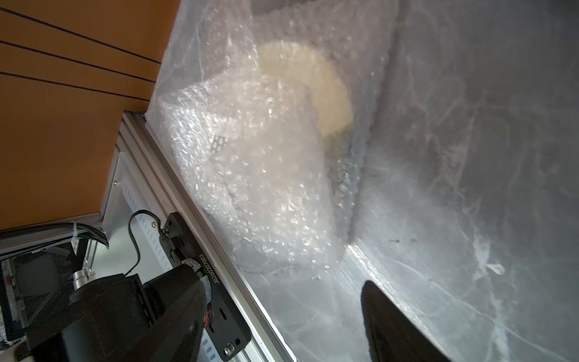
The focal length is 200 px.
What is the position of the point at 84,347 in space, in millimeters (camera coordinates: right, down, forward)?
(-166, 132, 168)

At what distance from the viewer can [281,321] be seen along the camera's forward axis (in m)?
0.23

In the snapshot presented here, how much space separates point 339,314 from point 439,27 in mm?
222

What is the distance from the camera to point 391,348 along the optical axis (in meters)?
0.07

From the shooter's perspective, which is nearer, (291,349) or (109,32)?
(291,349)

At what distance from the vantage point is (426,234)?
0.479 feet

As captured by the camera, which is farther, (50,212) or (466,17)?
(50,212)

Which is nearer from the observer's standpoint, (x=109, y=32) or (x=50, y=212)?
(x=109, y=32)

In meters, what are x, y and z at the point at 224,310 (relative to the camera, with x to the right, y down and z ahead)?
(-0.076, 0.160, 0.261)

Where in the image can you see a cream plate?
[313,84]

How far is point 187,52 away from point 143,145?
182 mm

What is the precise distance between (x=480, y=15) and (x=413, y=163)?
88 mm

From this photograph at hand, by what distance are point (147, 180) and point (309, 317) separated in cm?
33.4

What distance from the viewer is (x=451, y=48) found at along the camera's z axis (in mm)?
129

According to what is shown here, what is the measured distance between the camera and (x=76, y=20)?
0.26 metres

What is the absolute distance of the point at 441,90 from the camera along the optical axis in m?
0.13

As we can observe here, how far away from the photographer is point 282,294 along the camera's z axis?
222 millimetres

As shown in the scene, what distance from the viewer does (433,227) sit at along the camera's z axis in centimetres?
14.3
